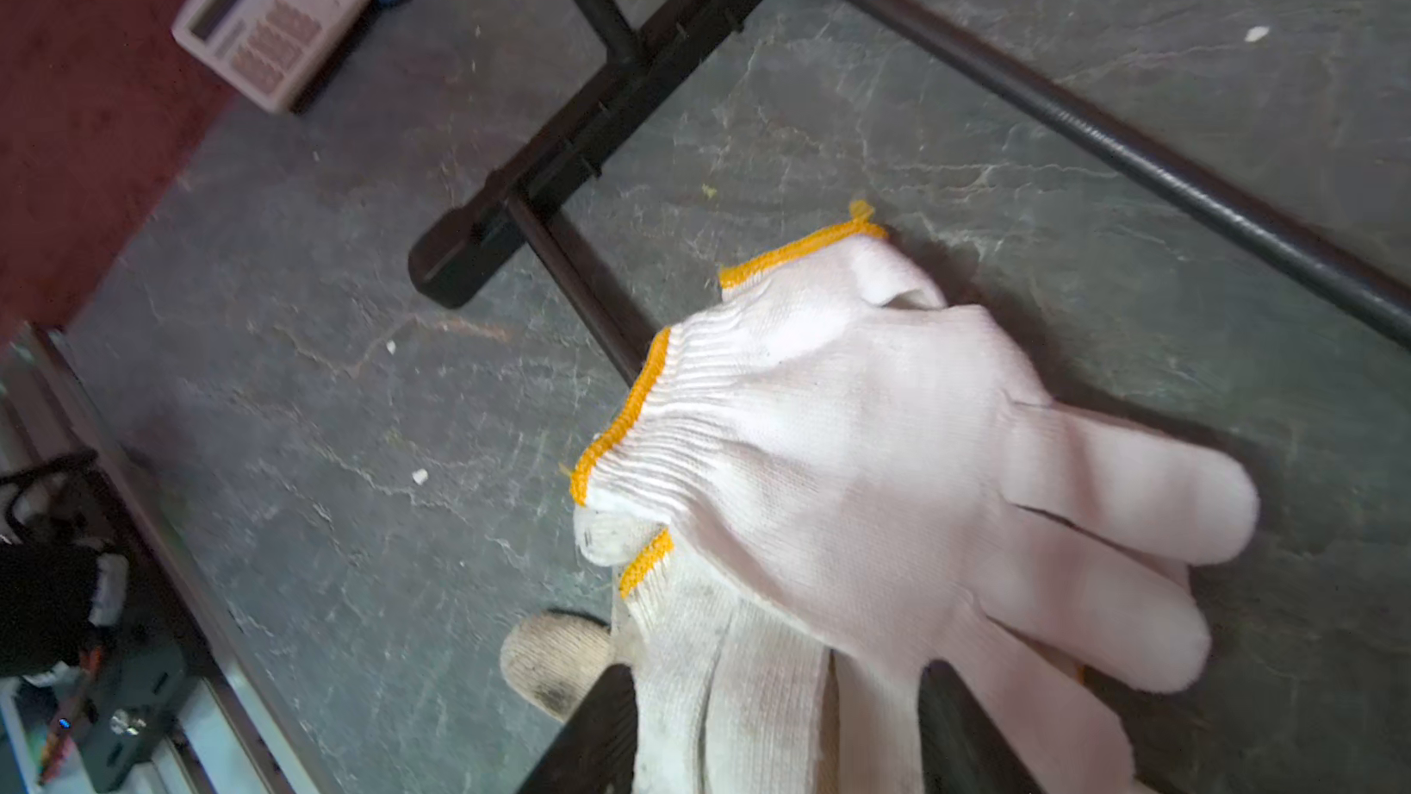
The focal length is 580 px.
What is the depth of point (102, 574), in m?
0.315
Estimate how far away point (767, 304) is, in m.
0.200
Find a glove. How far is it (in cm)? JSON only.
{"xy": [844, 439], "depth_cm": 17.6}
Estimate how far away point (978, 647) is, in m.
0.148
